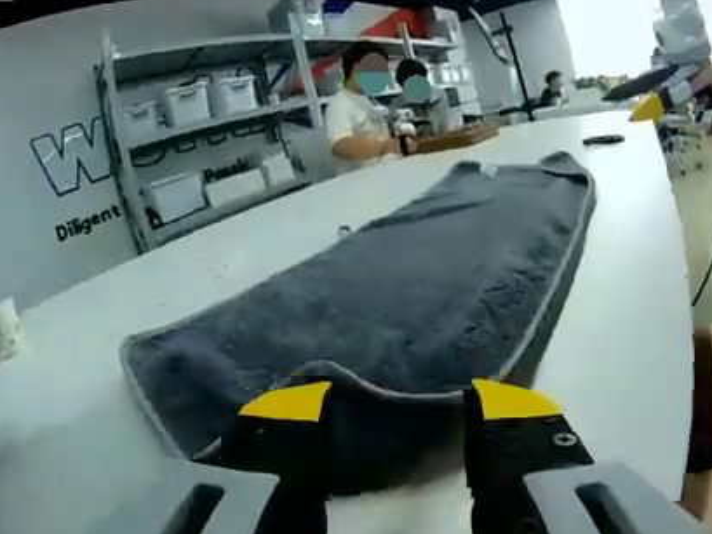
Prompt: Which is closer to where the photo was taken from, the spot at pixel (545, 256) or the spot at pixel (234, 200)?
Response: spot at pixel (545, 256)

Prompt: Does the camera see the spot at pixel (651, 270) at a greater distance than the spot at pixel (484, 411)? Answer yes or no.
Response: yes

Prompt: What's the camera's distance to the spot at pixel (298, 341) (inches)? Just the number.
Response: 10.6

